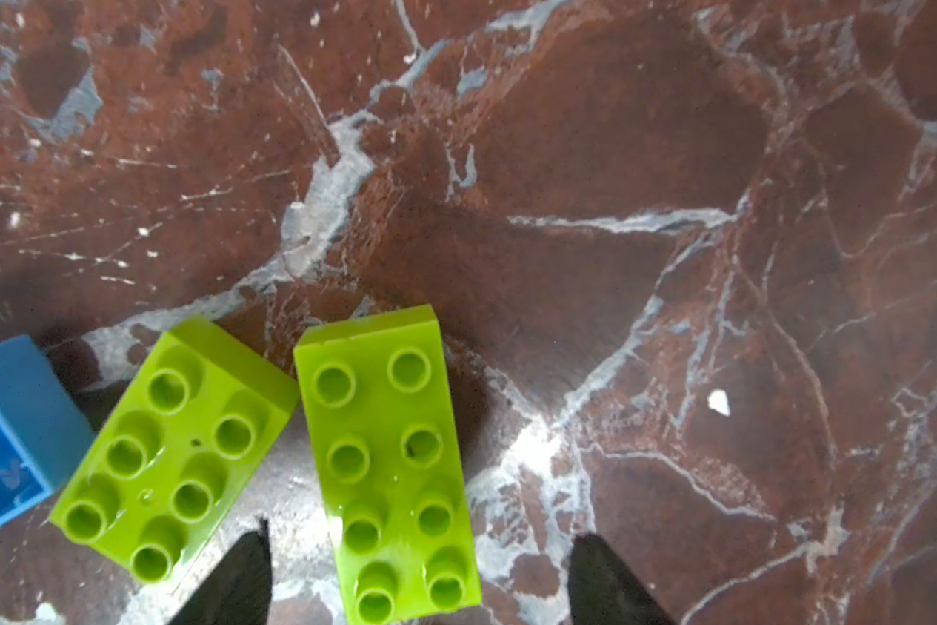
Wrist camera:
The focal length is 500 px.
check: width of the lime green lego seen at <207, 404> < 5.2 cm? Write 1 for yes and 0 for no. -> 1
